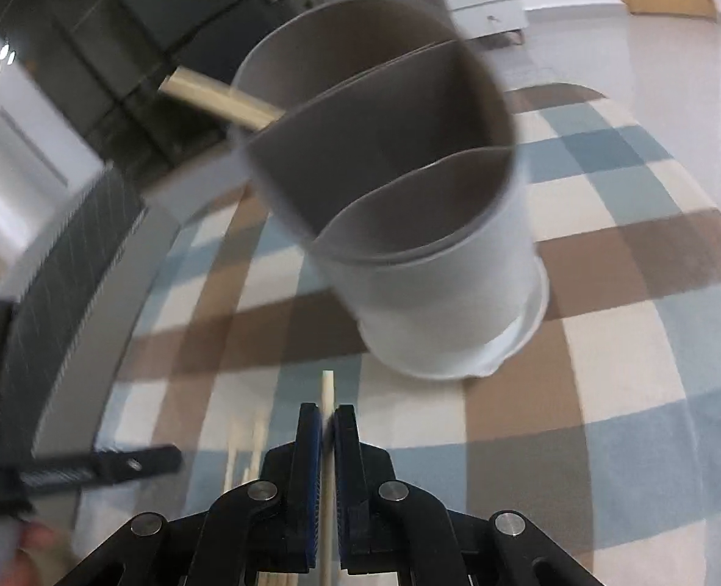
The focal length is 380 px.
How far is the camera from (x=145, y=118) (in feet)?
5.23

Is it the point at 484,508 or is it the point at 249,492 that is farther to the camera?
the point at 484,508

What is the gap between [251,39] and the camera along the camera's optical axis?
127.5 centimetres

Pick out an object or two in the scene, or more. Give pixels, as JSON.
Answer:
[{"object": "divided holder", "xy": [440, 237]}, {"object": "single chopstick", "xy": [326, 511]}]

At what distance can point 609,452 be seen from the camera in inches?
5.20

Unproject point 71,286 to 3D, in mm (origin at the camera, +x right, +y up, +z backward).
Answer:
(-693, 28, -711)

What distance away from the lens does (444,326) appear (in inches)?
5.75

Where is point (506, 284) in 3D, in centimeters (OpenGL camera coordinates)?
(5.8, 0.4, -14.2)

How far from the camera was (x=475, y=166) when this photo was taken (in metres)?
0.12

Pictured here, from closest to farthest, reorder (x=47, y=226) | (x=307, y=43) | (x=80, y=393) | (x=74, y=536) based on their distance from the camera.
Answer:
(x=307, y=43) → (x=74, y=536) → (x=80, y=393) → (x=47, y=226)

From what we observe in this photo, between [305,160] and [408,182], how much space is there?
4.9cm

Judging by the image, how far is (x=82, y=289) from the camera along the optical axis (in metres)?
0.75

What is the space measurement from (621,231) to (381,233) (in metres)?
0.18

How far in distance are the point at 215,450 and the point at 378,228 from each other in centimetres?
18.4

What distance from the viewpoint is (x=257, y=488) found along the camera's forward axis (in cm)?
7.5

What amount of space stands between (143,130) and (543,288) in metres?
2.11

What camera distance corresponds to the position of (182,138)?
5.653 feet

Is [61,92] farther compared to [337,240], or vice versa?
[61,92]
